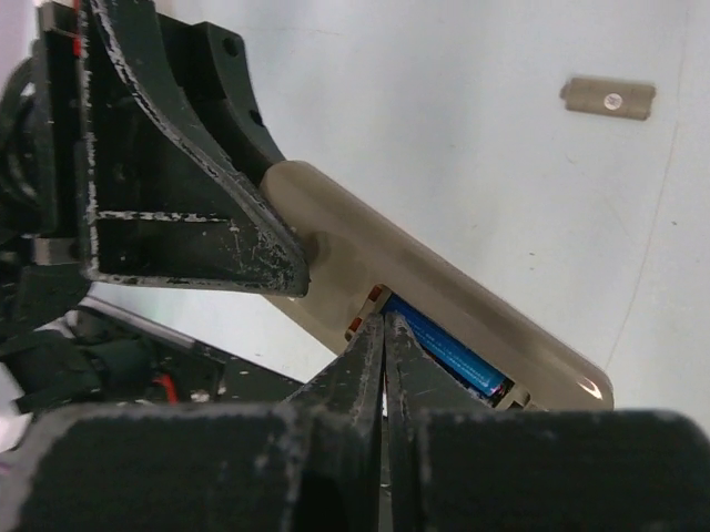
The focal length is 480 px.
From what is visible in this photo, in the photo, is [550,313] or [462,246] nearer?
[550,313]

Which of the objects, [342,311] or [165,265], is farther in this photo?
[165,265]

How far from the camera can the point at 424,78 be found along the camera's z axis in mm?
383

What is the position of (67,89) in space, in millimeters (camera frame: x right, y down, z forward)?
(-99, -61, 170)

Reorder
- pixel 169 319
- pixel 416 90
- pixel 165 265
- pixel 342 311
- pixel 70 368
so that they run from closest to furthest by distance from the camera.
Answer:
pixel 342 311 < pixel 165 265 < pixel 416 90 < pixel 70 368 < pixel 169 319

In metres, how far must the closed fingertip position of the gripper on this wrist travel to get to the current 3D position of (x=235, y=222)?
0.057

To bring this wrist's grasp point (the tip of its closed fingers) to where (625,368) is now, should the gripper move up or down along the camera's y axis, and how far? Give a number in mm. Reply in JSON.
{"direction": "down", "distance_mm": 58}

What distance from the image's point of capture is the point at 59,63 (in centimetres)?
16.8

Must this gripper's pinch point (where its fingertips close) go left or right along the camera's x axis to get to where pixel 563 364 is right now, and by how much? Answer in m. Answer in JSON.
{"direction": "right", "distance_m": 0.048}

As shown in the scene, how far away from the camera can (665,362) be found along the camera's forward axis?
325 mm

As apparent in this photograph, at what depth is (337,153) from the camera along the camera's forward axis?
418mm

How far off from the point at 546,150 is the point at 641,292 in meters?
0.125

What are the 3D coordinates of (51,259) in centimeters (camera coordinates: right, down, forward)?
(-10.4, -0.2, 16.9)

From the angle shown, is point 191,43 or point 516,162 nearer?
point 191,43

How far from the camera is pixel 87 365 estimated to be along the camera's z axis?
427 millimetres

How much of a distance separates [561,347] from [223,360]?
40.2 cm

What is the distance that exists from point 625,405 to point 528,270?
121 mm

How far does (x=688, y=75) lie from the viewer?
309mm

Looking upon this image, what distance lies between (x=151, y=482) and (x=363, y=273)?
0.376ft

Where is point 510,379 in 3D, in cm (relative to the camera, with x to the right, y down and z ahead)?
(4.4, 3.2, 13.2)

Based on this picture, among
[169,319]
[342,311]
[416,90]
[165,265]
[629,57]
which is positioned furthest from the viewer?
[169,319]

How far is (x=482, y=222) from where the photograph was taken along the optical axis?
372 millimetres

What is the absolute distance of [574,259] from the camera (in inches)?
13.62

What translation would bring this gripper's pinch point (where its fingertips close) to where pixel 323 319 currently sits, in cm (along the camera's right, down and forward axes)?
(-1.9, -0.1, 0.4)

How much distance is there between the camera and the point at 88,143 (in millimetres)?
163

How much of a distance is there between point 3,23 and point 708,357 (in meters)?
0.799

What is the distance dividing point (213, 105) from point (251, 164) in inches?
1.21
